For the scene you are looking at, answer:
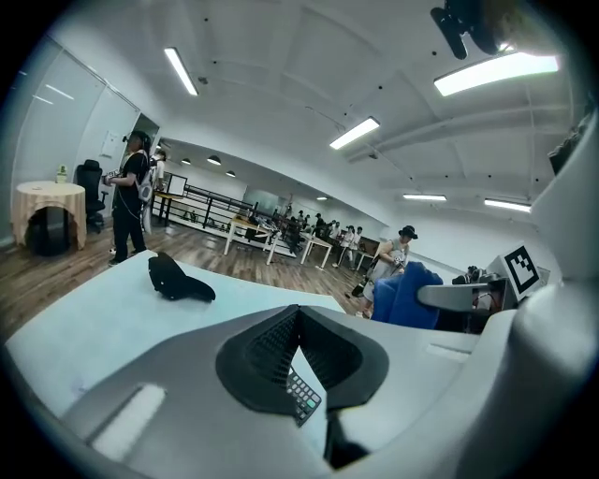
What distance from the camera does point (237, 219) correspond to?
270.7 centimetres

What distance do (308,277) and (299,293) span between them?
7.708 ft

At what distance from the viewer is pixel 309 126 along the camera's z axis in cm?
311.9

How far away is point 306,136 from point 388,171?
2643mm

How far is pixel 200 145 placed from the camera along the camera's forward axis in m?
2.832

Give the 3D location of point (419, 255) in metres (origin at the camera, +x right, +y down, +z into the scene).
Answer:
(4.034, 0.662, 3.819)

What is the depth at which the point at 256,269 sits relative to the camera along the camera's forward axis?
100.24 inches

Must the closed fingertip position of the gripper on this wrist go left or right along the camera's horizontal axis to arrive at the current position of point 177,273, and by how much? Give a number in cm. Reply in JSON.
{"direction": "left", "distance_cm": 39.7}

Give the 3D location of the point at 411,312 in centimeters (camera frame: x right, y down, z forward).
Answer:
(14.5, 9.8, 13.9)

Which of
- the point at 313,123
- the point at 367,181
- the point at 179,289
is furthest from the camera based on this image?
the point at 367,181

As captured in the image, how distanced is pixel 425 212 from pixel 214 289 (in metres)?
5.896

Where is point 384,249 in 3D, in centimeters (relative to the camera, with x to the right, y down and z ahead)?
(132.3, 20.6, 197.4)

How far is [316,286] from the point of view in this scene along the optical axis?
8.988ft

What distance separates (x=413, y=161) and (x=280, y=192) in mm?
4705

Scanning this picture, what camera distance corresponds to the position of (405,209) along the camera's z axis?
4.574m

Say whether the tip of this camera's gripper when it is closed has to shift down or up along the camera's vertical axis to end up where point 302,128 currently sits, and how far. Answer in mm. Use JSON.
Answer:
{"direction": "up", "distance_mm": 2954}

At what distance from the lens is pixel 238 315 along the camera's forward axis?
1.549ft

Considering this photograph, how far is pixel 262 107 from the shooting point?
108.82 inches

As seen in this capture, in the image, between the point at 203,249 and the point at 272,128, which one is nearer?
the point at 203,249

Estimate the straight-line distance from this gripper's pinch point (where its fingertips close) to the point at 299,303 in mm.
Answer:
684

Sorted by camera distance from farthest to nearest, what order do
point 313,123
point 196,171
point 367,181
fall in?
point 196,171 → point 367,181 → point 313,123

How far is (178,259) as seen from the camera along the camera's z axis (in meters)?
1.784

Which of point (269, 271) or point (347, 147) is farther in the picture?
point (347, 147)

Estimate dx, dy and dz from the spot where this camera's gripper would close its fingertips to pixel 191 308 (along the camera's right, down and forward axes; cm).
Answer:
(-38.6, 20.3, 28.7)

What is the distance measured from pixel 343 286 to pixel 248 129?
469.4cm

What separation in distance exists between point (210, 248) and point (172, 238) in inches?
32.38

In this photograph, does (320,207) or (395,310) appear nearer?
(395,310)
